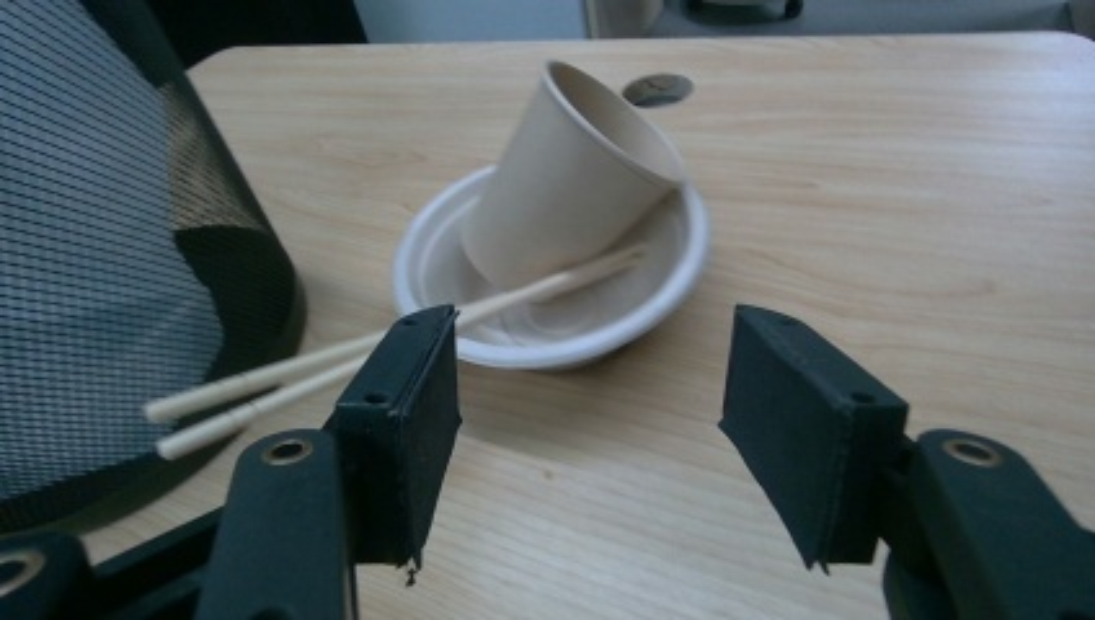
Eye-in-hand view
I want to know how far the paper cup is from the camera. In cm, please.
21.4 cm
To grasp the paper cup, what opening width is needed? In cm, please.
6.0 cm
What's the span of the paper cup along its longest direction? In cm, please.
8.7 cm
